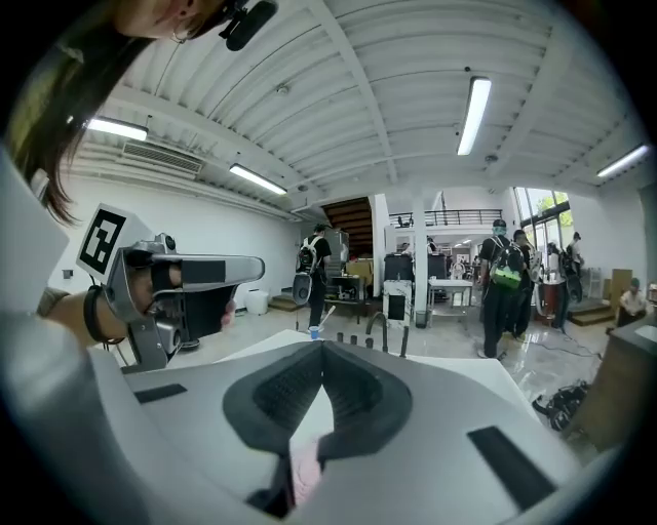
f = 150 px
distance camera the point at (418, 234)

Around 2.51 m.

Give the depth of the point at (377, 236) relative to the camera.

Around 3.15 m.

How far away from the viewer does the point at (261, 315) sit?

Around 3.03 m.

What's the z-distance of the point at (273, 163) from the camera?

Around 2.06 m.

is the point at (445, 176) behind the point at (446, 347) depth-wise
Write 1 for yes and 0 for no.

1

